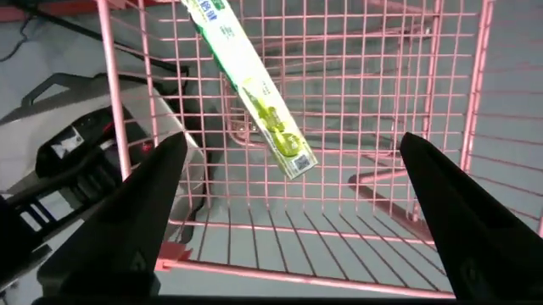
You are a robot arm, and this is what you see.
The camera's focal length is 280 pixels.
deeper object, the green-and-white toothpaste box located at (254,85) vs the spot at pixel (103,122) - the spot at pixel (103,122)
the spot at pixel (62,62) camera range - 0.925m
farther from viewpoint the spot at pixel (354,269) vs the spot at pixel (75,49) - the spot at pixel (354,269)
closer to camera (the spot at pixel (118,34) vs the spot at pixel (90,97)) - the spot at pixel (90,97)
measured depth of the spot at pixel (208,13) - 0.281m
